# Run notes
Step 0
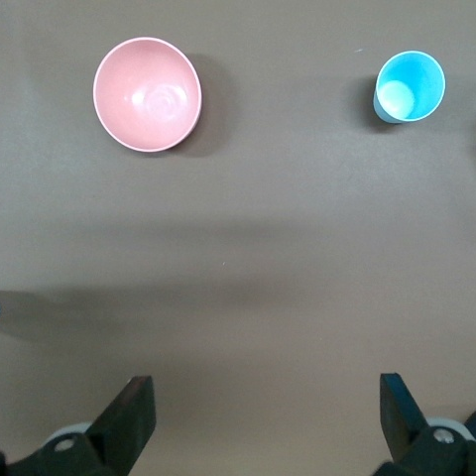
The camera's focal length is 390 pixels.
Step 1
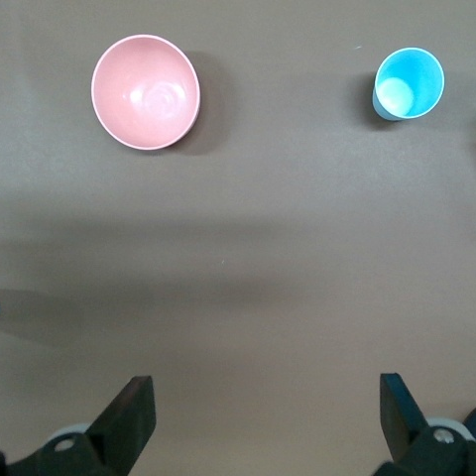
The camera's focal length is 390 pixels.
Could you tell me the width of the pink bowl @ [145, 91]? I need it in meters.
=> 0.132 m.
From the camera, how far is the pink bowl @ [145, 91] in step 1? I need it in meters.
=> 0.498 m.
